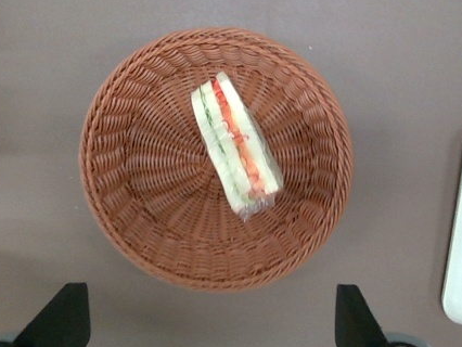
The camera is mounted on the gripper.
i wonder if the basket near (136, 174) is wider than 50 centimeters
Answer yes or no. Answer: no
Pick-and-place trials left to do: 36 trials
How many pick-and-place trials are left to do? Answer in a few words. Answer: 36 trials
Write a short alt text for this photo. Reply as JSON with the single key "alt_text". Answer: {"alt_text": "Overhead view of a wrapped sandwich in a round brown woven basket, with dark gripper fingers at the bottom corners"}
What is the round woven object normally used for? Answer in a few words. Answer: Holding or serving items
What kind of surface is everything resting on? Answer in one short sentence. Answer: Everything is resting on a plain grey surface.
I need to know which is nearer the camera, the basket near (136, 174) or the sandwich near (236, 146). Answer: Depth-wise, of the basket near (136, 174) and the sandwich near (236, 146), the nearer is the sandwich.
